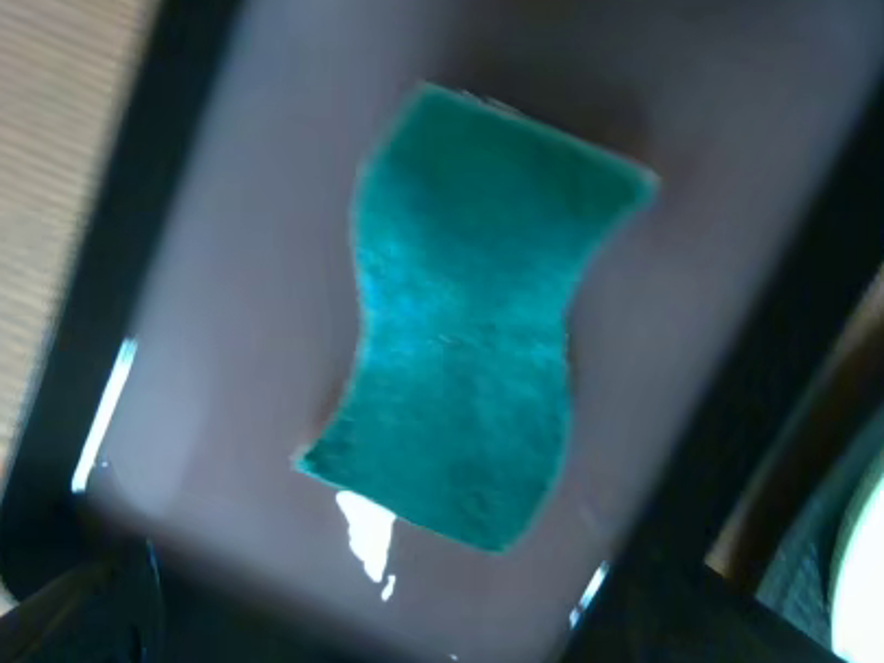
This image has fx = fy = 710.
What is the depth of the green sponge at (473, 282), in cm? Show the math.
Physical size: about 11.4 cm
Edges: (395, 514), (528, 119)
Size in pixels = sqrt((528 - 395)^2 + (514 - 119)^2) = 417 px
Distance = focal length * physical size / size in pixels = 710 * 11.4 / 417 = 19.4 cm
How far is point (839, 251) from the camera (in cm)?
18.9
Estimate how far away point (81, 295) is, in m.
0.201
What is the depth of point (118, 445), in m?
0.243
